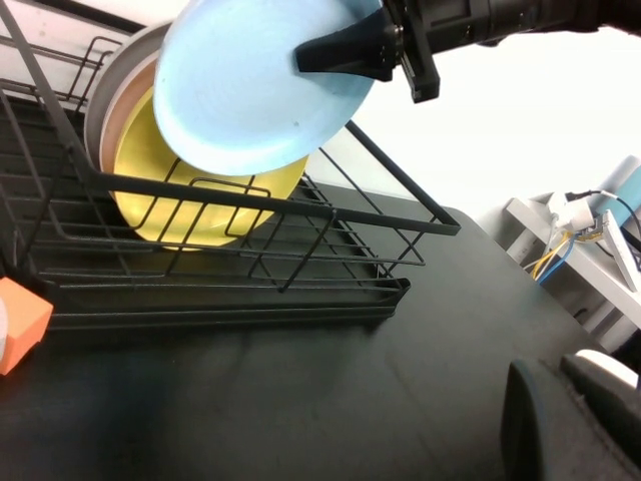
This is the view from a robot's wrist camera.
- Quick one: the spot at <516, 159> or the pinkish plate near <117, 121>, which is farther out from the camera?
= spot at <516, 159>
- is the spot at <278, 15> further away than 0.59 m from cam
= nope
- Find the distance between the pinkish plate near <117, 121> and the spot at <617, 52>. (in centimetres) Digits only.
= 103.7
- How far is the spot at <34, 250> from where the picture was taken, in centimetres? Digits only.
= 45.9
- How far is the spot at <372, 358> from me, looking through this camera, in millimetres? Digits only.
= 595
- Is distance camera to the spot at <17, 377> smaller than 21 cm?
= nope
